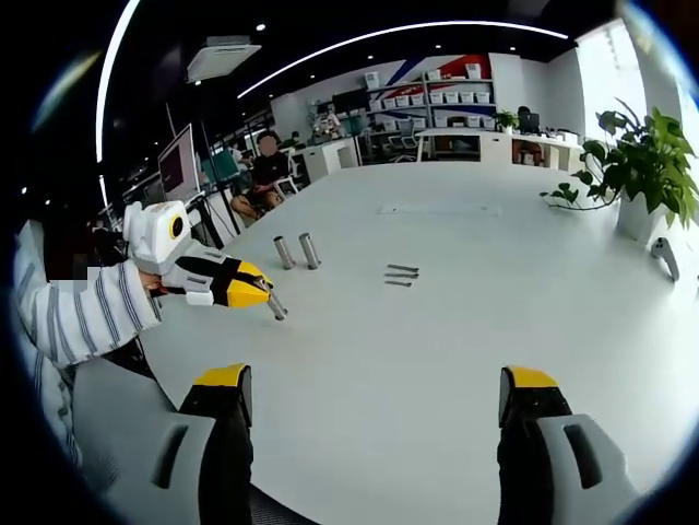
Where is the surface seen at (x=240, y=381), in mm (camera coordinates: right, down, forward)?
(-54, 50, 82)

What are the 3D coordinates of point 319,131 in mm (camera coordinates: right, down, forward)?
(-969, -2880, 4259)

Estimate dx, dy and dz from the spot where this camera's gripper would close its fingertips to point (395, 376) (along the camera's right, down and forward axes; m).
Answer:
(0.028, 0.051, 0.092)

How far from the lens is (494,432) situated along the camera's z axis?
0.141 metres

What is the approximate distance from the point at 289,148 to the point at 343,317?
13.389 ft

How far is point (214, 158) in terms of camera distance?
1.450m

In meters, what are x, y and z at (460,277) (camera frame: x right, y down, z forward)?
(0.140, 0.015, 0.319)

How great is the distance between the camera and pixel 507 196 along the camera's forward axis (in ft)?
1.734

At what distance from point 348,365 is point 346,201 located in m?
0.539

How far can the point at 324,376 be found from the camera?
0.758 feet

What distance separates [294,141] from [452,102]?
350.0cm

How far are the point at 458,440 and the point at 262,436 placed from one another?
19.1cm

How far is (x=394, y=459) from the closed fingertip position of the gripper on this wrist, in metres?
0.107

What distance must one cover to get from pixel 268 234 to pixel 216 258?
381 mm

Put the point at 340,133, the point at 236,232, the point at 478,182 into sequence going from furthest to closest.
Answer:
the point at 340,133 > the point at 236,232 > the point at 478,182

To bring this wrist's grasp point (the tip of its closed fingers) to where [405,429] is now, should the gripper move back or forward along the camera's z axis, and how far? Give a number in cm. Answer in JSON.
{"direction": "forward", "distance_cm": 4.3}

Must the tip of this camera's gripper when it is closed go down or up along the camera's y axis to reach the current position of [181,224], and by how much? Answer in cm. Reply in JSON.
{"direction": "up", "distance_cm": 10.8}

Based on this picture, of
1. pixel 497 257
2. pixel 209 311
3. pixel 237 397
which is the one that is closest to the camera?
pixel 237 397

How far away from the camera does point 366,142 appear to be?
15.900ft

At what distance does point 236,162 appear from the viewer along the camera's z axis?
1.563 metres

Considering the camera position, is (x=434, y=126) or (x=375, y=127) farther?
(x=375, y=127)

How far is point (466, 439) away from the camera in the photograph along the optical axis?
0.145 m

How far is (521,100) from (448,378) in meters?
5.685

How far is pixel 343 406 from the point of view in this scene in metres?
0.199

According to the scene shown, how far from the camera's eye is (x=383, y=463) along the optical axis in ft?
0.474

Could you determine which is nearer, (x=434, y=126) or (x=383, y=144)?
(x=434, y=126)

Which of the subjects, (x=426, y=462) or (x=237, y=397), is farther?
(x=426, y=462)
